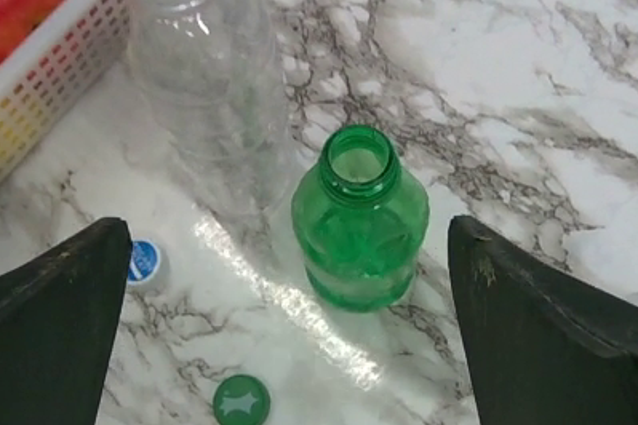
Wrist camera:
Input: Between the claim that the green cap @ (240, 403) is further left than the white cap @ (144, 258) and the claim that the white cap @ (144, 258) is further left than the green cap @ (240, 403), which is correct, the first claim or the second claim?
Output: the second claim
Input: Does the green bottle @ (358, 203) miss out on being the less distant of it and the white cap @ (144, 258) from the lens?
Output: no
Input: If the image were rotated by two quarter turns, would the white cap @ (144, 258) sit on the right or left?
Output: right
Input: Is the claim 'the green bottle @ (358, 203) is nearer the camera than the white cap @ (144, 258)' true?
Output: yes
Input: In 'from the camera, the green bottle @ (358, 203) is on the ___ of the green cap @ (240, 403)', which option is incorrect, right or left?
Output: left
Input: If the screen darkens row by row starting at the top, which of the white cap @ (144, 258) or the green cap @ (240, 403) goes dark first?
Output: the white cap
